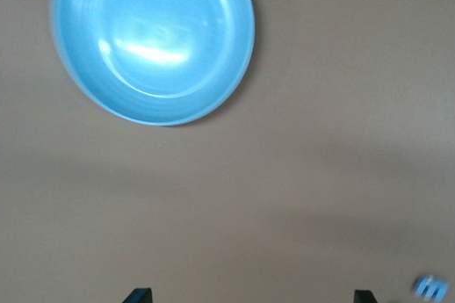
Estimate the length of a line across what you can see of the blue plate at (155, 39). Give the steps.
Actual size ≈ 19.7 cm
Edges: (56, 45), (252, 45)
Size in pixels = 252 − 56 = 196 px
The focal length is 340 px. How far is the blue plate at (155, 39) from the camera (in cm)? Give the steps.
Depth = focal length × actual size ÷ size in pixels = 340 × 19.7 ÷ 196 = 34.2 cm
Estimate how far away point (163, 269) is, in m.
0.42
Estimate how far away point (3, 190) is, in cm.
39.6
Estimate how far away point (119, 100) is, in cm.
36.4
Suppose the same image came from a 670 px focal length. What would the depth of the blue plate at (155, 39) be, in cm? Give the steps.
Depth = focal length × actual size ÷ size in pixels = 670 × 19.7 ÷ 196 = 67.3 cm
